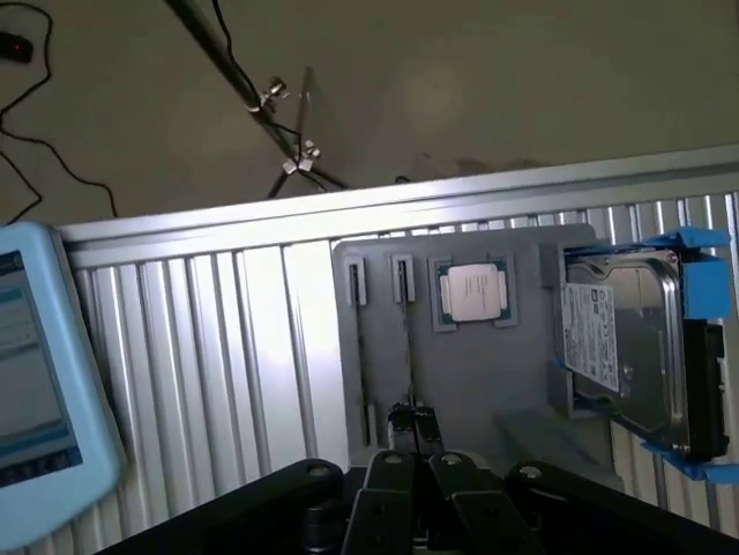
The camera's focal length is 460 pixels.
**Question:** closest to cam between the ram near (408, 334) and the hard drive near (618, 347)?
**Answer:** Of the ram near (408, 334) and the hard drive near (618, 347), the camera is closer to the hard drive.

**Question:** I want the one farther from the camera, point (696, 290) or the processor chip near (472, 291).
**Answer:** Ranking point (696, 290) and the processor chip near (472, 291) by depth, the farther comes out as the processor chip near (472, 291).

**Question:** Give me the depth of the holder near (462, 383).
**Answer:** In camera coordinates, the holder near (462, 383) has a depth of 14.0 inches.

